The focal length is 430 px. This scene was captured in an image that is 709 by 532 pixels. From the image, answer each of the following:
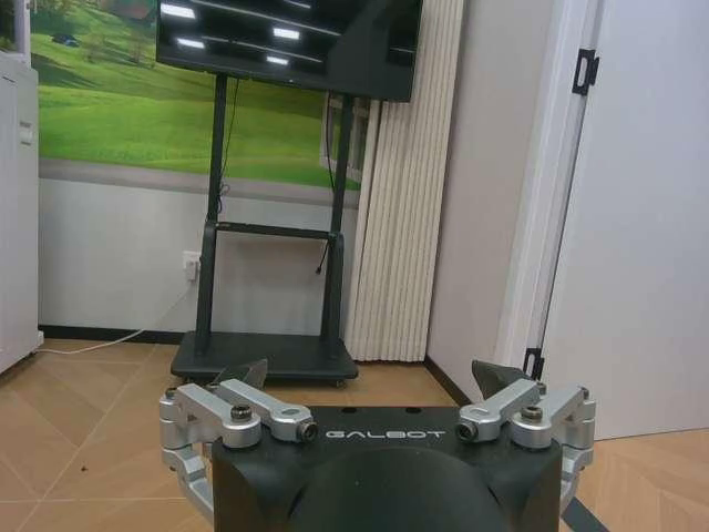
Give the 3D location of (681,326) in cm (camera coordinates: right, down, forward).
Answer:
(119.7, 20.3, 153.7)

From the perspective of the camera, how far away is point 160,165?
1.842 meters

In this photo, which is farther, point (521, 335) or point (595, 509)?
point (521, 335)

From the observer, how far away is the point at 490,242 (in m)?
1.568

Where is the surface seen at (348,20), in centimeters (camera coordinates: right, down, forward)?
(0.2, -94.8, 163.7)

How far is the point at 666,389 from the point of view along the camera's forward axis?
157.6 cm

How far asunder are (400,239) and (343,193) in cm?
32.2

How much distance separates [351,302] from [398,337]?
0.278 metres

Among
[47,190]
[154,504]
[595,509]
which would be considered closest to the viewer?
[154,504]

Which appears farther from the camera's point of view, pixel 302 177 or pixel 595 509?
pixel 302 177

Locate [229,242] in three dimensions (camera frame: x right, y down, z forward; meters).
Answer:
(-0.530, -0.124, 1.947)

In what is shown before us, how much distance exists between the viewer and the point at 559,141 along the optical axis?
130.6cm

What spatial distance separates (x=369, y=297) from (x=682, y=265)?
1166 mm

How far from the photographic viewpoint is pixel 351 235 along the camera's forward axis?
2.029 meters

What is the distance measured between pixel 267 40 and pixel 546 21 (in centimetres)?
95.4

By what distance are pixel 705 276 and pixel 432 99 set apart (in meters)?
1.219

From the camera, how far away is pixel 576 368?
1452 millimetres

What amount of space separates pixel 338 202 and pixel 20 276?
1.198 m

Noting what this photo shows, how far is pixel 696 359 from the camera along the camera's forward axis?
1.586 meters

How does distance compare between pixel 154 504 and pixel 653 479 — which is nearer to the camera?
pixel 154 504

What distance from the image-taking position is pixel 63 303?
188.2 centimetres

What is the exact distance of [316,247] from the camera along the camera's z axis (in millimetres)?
2019

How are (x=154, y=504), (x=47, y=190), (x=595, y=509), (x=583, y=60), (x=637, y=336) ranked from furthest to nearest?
(x=47, y=190), (x=637, y=336), (x=583, y=60), (x=595, y=509), (x=154, y=504)
